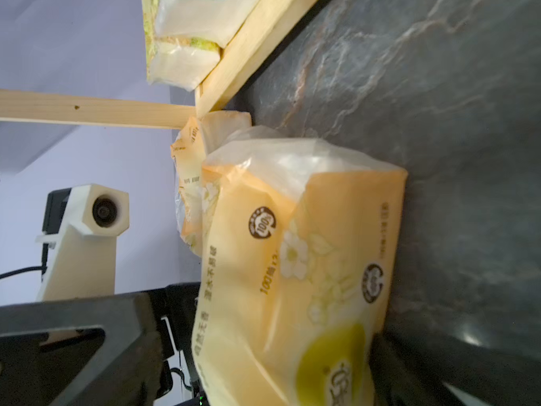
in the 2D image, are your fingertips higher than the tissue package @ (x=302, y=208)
No.
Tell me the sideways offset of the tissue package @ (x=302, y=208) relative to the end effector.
For the tissue package @ (x=302, y=208): 11 millimetres to the right.
